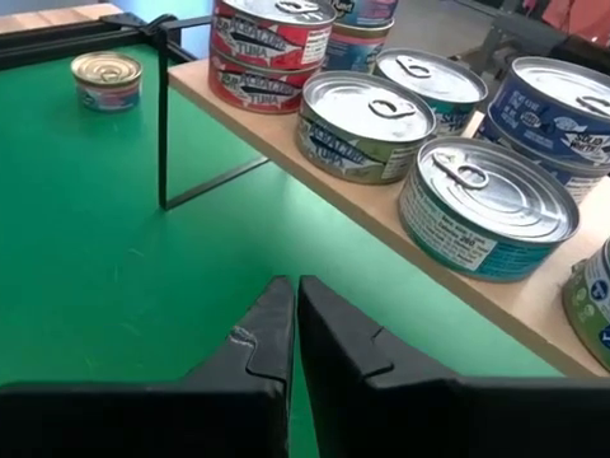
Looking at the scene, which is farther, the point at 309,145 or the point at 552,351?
the point at 309,145

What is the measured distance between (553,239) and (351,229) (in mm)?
254

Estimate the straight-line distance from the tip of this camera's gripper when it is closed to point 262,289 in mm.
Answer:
263

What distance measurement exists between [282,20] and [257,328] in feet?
0.741

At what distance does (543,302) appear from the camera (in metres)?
0.219

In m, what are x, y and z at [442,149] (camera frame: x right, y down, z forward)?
(0.079, -0.046, 0.247)

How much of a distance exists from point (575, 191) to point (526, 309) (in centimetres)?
10.5

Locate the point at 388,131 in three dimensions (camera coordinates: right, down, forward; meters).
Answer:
(0.047, -0.056, 0.244)

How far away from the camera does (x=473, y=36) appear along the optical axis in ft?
12.588

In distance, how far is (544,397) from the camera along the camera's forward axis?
0.037m

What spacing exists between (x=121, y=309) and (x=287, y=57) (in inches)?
8.99

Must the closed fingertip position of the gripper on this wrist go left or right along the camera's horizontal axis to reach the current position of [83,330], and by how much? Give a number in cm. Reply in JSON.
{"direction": "left", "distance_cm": 16.9}

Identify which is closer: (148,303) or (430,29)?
(148,303)

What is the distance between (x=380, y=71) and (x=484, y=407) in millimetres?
301

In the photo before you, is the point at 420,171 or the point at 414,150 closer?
the point at 420,171

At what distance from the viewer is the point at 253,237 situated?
40.9 centimetres

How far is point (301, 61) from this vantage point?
27.2 cm

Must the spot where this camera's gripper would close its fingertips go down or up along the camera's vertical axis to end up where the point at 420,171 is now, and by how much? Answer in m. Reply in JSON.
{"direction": "up", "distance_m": 0.048}

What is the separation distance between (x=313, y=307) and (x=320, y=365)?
12 mm

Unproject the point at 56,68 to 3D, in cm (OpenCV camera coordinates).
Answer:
(-35.4, -22.9, 55.2)

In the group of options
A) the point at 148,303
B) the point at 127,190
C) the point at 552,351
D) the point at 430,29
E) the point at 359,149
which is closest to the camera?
the point at 552,351

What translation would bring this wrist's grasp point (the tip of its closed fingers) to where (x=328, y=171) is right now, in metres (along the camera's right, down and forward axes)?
(0.014, -0.053, 0.146)

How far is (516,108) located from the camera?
0.262 metres

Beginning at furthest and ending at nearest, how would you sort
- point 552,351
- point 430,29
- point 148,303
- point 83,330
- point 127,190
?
point 430,29 > point 127,190 > point 148,303 > point 83,330 > point 552,351

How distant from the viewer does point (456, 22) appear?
4.074 meters

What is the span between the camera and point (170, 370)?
0.969 feet

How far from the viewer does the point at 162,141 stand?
35.0cm
